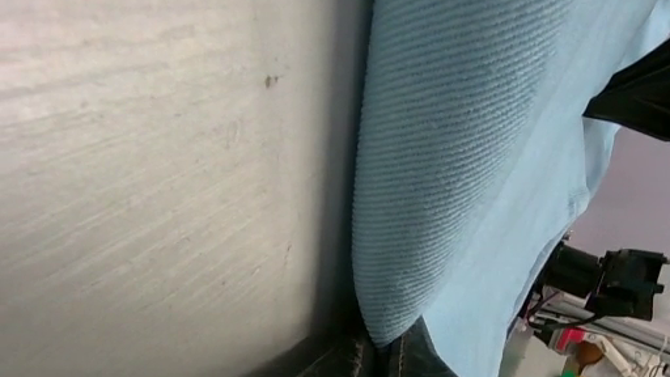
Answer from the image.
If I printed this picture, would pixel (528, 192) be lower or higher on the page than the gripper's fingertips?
Higher.
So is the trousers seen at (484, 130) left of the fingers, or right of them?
Right.
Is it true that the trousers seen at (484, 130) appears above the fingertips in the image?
Yes.
